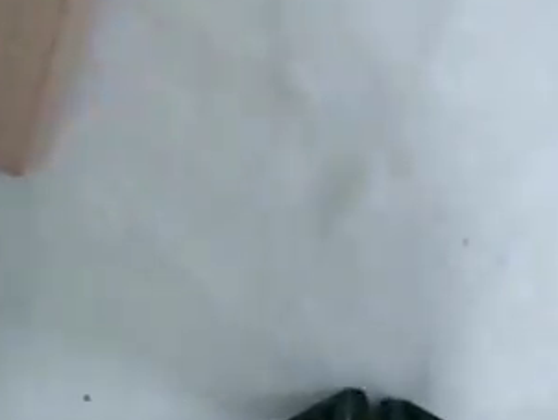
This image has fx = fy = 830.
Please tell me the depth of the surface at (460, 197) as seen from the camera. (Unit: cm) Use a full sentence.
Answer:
From where the picture was taken, the surface at (460, 197) is about 10.0 cm away.
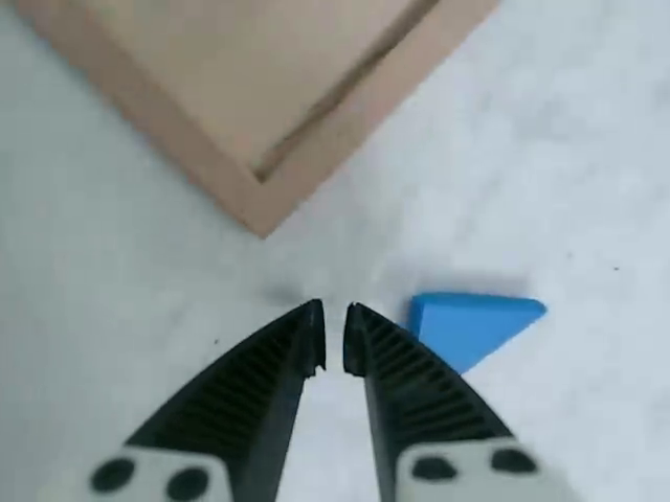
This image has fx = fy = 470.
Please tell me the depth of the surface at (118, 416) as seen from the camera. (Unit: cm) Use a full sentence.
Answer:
From where the picture was taken, the surface at (118, 416) is about 13.2 cm away.
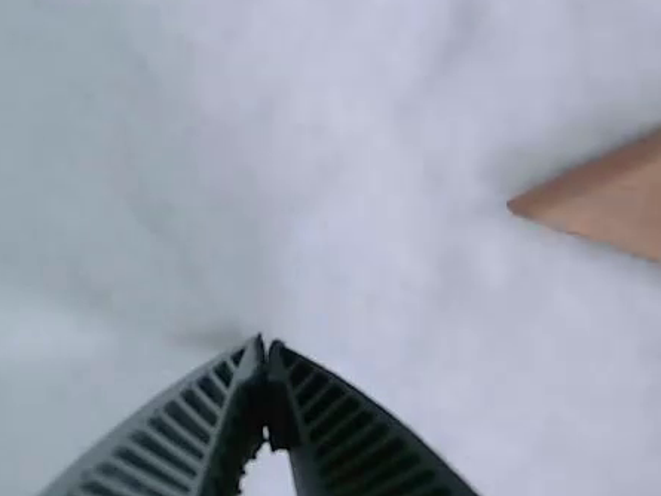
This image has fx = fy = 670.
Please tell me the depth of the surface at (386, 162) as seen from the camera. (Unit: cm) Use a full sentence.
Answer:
From where the picture was taken, the surface at (386, 162) is about 11.2 cm away.
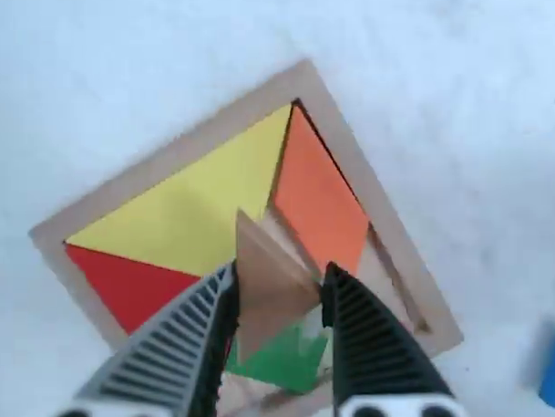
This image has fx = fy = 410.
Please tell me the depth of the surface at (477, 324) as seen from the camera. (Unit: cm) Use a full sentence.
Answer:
From where the picture was taken, the surface at (477, 324) is about 16.7 cm away.
